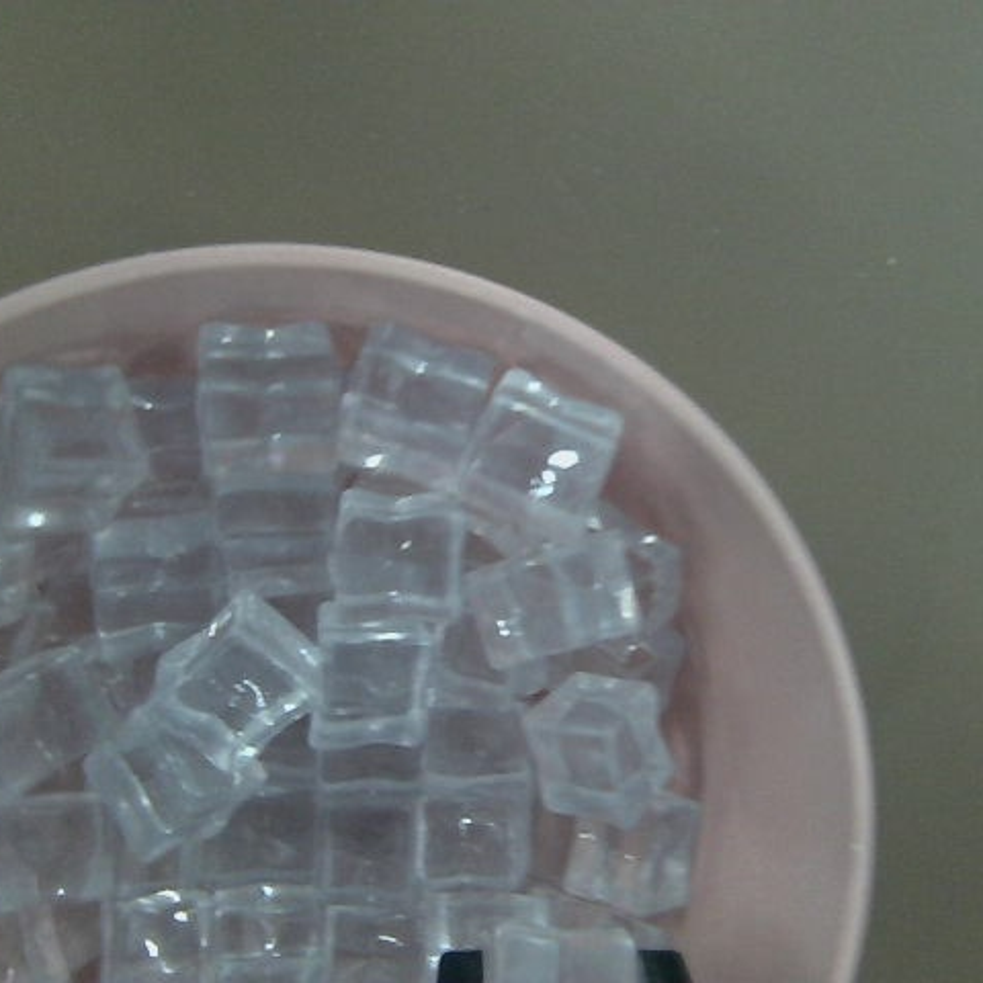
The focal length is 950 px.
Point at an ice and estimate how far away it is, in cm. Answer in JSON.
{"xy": [601, 752], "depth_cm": 18.7}
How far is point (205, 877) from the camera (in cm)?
19.5
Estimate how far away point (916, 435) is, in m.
0.269
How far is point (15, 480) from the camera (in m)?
0.160
